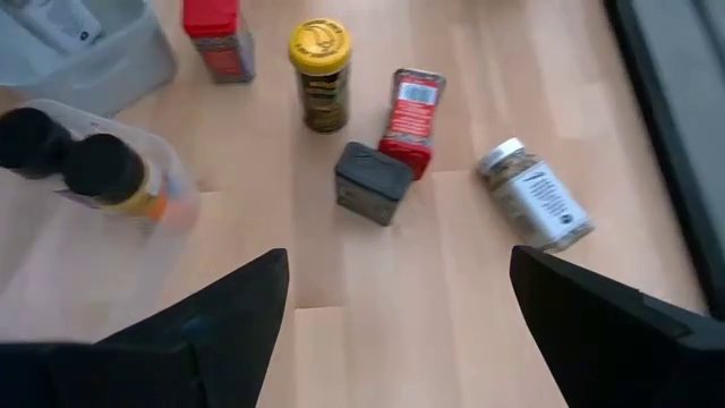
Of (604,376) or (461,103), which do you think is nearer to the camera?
(604,376)

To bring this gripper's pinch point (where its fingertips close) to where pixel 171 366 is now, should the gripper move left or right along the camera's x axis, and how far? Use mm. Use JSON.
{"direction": "left", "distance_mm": 38}

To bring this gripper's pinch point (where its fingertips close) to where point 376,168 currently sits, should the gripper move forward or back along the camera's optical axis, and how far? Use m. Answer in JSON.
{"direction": "forward", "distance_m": 0.175}

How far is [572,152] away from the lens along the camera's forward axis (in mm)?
387

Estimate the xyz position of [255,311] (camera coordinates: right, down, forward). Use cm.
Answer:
(-2.4, 2.4, 8.3)

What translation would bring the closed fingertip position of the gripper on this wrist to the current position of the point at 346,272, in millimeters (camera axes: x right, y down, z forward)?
(-24, 45, 230)

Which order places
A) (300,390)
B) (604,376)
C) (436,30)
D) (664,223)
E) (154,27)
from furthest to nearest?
(436,30) → (664,223) → (154,27) → (300,390) → (604,376)

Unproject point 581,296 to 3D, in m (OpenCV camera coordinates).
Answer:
(0.046, 0.019, 0.076)

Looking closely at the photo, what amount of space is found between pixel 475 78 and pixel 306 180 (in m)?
0.220

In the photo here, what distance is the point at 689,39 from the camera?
0.490m

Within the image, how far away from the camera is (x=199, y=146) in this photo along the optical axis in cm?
37.0

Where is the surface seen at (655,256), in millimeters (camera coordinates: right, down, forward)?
(288, 52, 356)

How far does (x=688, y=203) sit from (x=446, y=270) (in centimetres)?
25.4

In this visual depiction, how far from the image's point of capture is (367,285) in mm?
336

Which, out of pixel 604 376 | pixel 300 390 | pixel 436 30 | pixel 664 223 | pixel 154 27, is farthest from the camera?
pixel 436 30

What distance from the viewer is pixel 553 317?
0.282 ft

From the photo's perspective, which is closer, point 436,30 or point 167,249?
point 167,249

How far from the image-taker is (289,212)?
1.162 ft

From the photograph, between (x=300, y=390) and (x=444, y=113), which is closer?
(x=300, y=390)

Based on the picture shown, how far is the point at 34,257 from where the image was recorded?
330 millimetres

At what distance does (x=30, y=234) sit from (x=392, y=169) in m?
0.338

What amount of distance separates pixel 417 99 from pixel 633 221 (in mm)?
254

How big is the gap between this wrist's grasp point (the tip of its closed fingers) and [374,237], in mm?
241

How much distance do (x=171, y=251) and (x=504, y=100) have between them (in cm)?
37.4

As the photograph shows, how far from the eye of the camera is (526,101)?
0.403 m

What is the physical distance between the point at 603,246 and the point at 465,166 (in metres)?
0.154

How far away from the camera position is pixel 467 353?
12.68 inches
